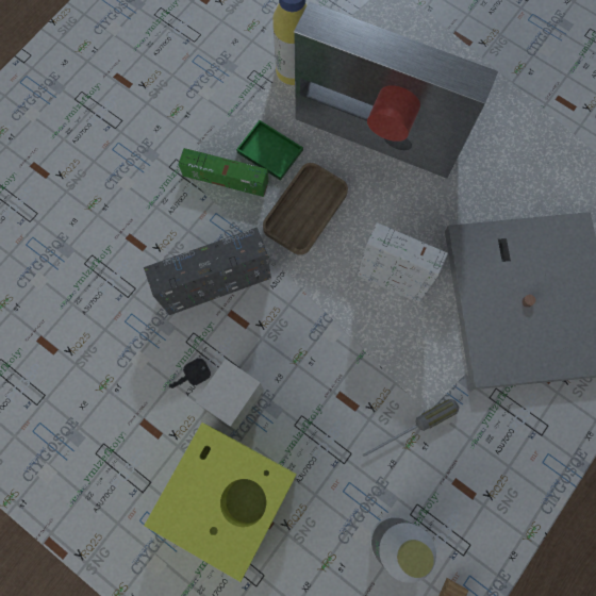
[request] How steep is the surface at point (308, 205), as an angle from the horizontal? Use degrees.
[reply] 0
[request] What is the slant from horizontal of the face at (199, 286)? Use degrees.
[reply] 90
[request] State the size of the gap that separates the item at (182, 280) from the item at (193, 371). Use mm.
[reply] 60
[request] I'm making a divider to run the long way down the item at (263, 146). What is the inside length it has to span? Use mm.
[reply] 63
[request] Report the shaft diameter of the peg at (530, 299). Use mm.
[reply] 13
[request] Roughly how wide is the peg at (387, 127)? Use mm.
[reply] 46
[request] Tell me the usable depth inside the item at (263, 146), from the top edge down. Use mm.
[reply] 8
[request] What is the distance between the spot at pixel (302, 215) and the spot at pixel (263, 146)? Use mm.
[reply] 105
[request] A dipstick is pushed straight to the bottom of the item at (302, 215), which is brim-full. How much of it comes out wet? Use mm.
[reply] 9
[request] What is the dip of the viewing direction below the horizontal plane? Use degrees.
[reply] 75
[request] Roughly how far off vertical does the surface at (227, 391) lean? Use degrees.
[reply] 90
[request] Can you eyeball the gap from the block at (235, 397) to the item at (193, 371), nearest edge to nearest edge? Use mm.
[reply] 15
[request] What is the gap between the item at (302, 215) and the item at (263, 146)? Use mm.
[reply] 14
